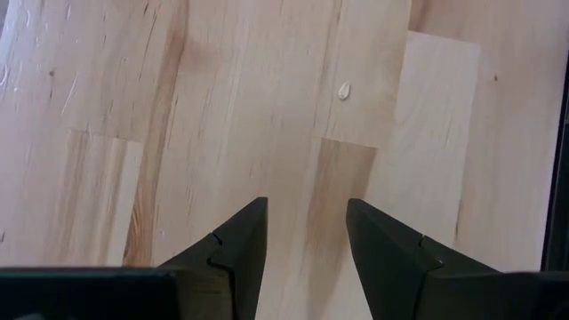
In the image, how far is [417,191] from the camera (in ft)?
0.428

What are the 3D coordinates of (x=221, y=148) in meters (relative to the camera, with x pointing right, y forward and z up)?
(-0.029, 0.130, 0.006)

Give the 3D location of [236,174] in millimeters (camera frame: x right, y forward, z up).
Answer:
(-23, 131, -5)

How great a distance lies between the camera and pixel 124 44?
0.128m

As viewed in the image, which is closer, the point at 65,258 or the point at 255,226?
the point at 255,226

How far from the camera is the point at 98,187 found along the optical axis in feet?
0.430

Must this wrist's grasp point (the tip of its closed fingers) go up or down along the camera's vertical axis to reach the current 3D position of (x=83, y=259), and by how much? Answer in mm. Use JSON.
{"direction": "down", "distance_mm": 26}

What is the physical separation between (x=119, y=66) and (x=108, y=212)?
0.220 ft

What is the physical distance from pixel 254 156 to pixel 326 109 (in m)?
0.038

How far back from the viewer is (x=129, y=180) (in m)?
0.131

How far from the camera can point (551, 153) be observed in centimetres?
12.9

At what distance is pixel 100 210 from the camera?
131 millimetres

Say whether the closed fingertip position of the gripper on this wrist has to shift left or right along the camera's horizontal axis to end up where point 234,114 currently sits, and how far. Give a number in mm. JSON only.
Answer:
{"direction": "left", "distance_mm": 34}

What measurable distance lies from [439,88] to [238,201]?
10.4 cm

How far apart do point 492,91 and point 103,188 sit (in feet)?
0.595

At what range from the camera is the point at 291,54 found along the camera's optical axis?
128 mm

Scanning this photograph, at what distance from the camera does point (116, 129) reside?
0.426 ft

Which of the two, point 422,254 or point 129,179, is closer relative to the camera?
point 422,254

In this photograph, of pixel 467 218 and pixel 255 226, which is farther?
pixel 467 218

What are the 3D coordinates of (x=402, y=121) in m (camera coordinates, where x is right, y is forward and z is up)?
(0.052, 0.129, 0.019)

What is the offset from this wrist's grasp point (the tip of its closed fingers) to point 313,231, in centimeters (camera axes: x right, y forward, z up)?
(0.2, 2.2, -1.2)

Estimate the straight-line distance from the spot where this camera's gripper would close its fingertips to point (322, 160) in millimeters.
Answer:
29

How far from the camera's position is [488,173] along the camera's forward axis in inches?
5.09

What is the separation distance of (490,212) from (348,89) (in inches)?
3.39
